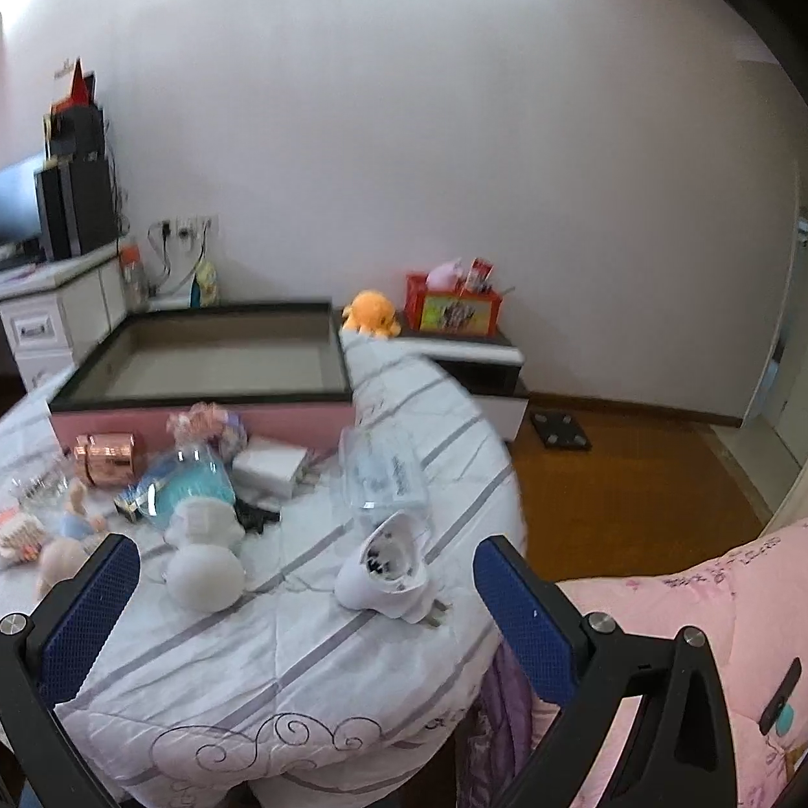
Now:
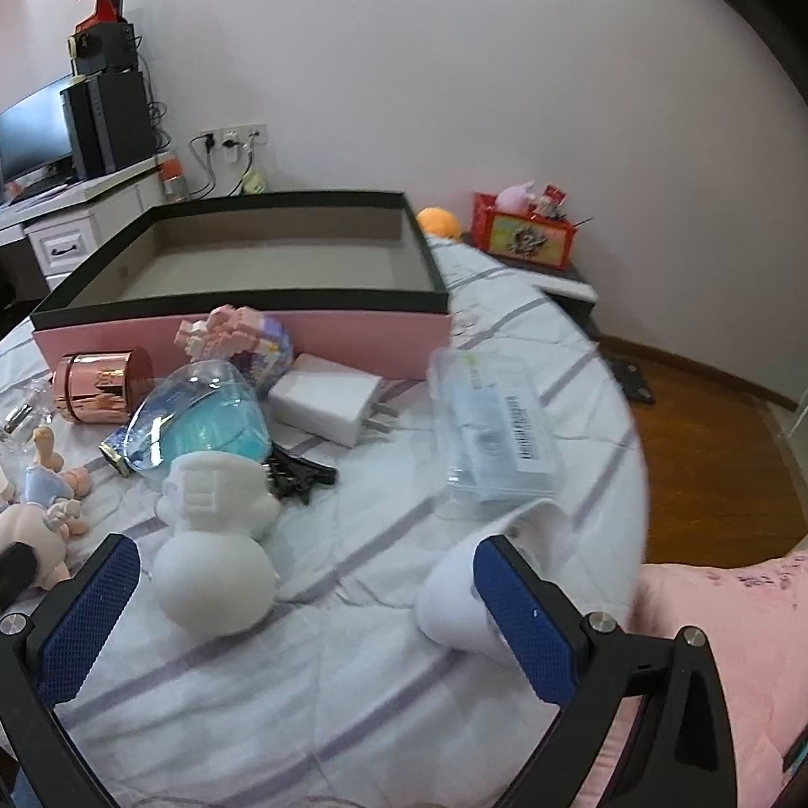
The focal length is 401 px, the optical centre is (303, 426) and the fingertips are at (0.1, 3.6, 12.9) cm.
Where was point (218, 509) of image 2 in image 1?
[209, 530]
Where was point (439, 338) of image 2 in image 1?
[348, 421]
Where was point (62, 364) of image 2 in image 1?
[79, 443]
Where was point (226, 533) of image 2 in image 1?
[215, 545]
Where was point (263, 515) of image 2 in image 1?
[236, 536]
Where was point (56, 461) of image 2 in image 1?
[82, 511]
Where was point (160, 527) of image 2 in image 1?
[167, 551]
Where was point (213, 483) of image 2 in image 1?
[205, 515]
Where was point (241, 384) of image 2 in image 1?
[214, 458]
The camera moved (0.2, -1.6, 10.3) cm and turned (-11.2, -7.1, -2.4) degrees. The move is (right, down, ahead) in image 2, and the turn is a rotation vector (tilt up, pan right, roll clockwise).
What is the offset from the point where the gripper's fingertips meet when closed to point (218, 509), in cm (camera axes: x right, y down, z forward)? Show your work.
Same point in image 1: (209, 530)
Lens distortion: small
Without the rotation = (209, 530) rotated by (11.2, 7.1, 2.4) degrees = (260, 445)
Disparity in y = 445 - 509 = -64 px
Pixels from centre = 445 - 426 = 19 px
Depth = (focal length · move down - pixels from centre · move ahead) / disparity = (401 · (-1.6) - 19 · 10.3) / (-64) = (-641.6 - 195.7) / (-64) = -837.3 / (-64) = 13.1 cm
Right of the camera ≈ -2.9 cm
Down from the camera ≈ 2.8 cm
From the fingertips = (right, down, depth) - fingertips = (-2.9, 2.8, 13.1) - (0.1, 3.6, 12.9) = (-3.0, -0.8, 0.2) cm
Between the fingers? maybe
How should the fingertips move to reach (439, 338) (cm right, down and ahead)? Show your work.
Same point in image 1: (348, 421)
Lens distortion: too large to triangulate
Depth ≈ 21.3 cm
Right of the camera ≈ 7.7 cm
Down from the camera ≈ -5.0 cm
From the fingertips = (right, down, depth) - fingertips = (7.7, -5.0, 21.3) - (0.1, 3.6, 12.9) = (7.6, -8.6, 8.4) cm
Between the fingers? no
